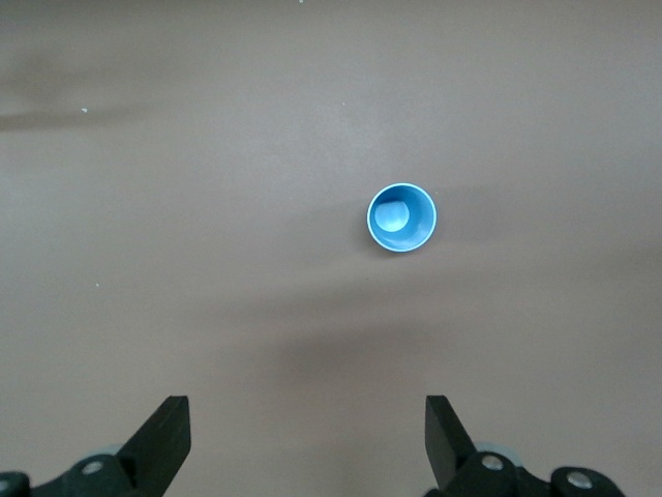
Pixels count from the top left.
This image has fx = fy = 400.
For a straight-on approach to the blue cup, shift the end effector 10.4 cm to the right and 8.5 cm up.
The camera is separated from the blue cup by 56.7 cm.
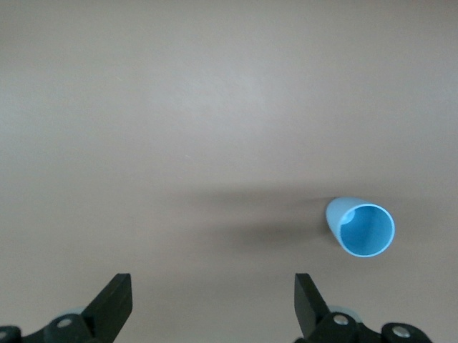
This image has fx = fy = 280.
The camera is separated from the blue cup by 46.3 cm.
